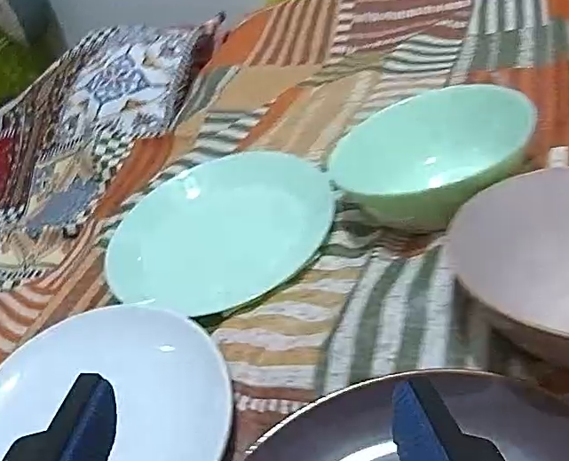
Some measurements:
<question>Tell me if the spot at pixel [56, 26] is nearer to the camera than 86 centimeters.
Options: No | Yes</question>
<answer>No</answer>
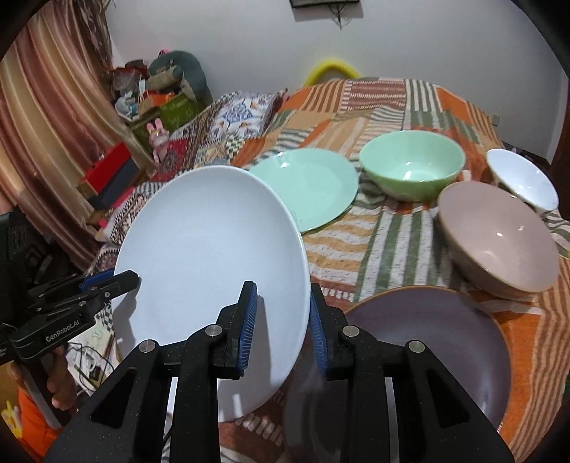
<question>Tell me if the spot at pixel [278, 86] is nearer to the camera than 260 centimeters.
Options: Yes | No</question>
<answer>Yes</answer>
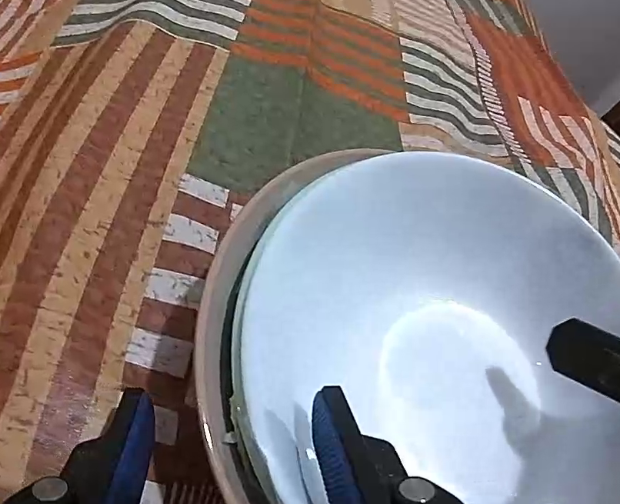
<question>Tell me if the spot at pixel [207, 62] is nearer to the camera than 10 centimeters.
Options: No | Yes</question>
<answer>No</answer>
